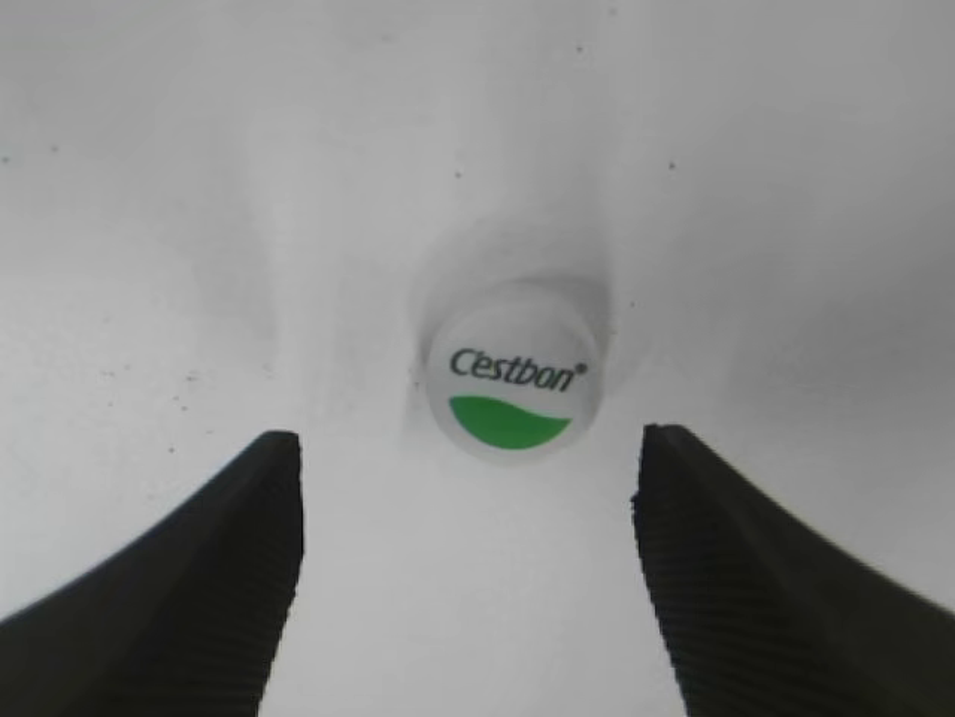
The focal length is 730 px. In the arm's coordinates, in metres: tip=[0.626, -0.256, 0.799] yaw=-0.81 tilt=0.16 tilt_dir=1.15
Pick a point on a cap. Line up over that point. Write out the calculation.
Cap: pixel (511, 381)
Spot straight below the gripper: (477, 451)
Offset right in the picture ≈ 0.006 m
Offset up in the picture ≈ 0.018 m
Picture right, in the arm's axes = (cos(yaw), sin(yaw)) = (cos(-0.81), sin(-0.81)) = (0.689, -0.724)
Picture up, in the arm's axes = (-sin(yaw), cos(yaw)) = (0.724, 0.689)
Move = offset right × picture right + offset up × picture up = 0.006 × (0.689, -0.724) + 0.018 × (0.724, 0.689) = (0.017, 0.008) m
Goal = tip + move = (0.626, -0.256) + (0.017, 0.008) = (0.643, -0.248) m
Distance to move = √(0.017² + 0.008²) = 0.019 m
Lined up before moving (within 0.02 m)? 0.019 < 0.02, so yes
